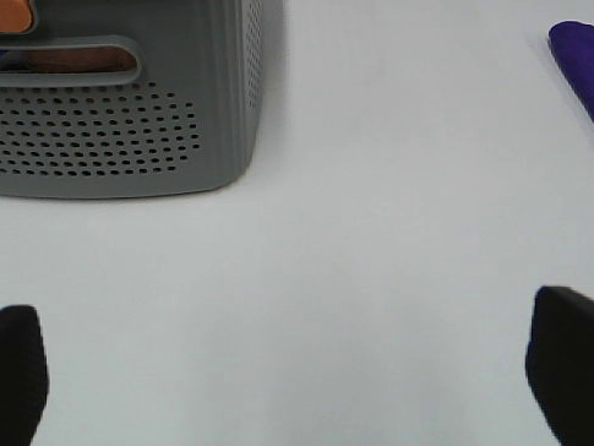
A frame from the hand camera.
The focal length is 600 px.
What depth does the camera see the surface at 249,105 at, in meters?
0.421m

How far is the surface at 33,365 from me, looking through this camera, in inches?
4.6in

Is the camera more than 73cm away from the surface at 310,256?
No

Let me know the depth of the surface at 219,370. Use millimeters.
370mm

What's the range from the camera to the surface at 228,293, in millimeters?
401mm

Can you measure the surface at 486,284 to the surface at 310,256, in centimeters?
11.8cm

